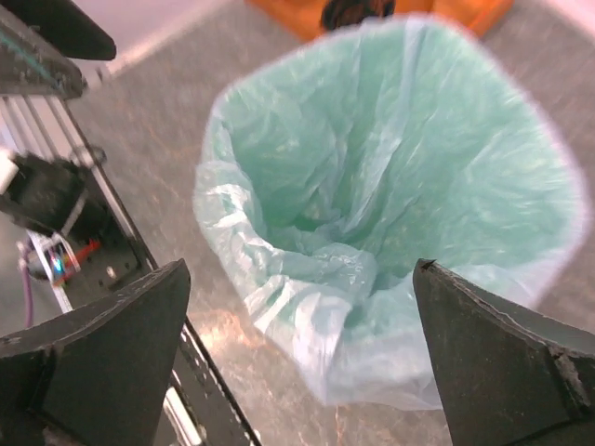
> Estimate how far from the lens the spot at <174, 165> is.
approx. 58.7 cm
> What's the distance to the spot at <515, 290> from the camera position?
approx. 21.7 cm
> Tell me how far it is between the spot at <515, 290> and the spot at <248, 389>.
approx. 34.6 cm
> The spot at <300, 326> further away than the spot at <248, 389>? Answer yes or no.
no
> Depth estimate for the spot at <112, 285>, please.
approx. 52.3 cm
